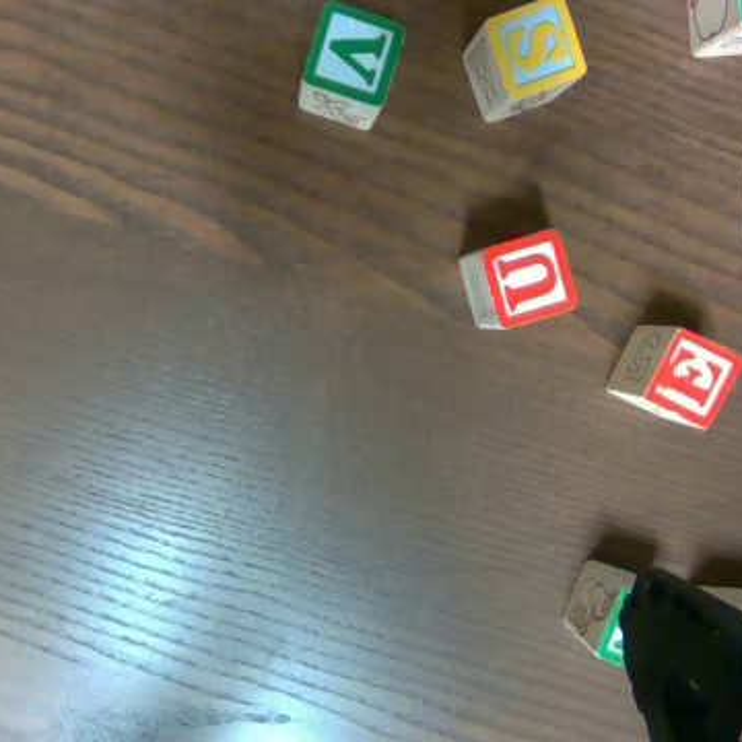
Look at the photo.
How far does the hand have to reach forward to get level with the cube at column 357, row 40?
18.9 centimeters.

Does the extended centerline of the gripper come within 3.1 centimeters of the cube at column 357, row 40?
No.

